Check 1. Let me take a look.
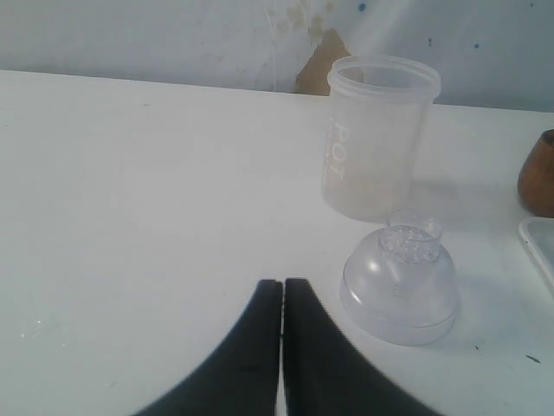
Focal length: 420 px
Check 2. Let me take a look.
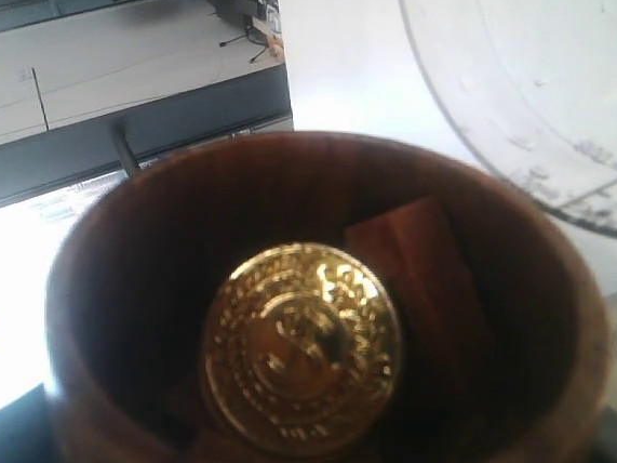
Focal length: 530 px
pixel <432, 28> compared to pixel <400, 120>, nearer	Pixel <432, 28>
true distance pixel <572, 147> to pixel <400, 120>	299mm
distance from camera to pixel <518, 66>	105mm
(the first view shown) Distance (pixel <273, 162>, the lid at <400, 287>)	256mm
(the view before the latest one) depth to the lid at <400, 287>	299mm
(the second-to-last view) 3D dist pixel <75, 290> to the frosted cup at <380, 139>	280mm
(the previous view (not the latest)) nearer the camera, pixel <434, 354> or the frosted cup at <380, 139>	Pixel <434, 354>
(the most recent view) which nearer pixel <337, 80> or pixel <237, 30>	Pixel <337, 80>
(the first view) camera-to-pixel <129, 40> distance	717mm
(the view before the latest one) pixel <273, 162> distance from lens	516mm
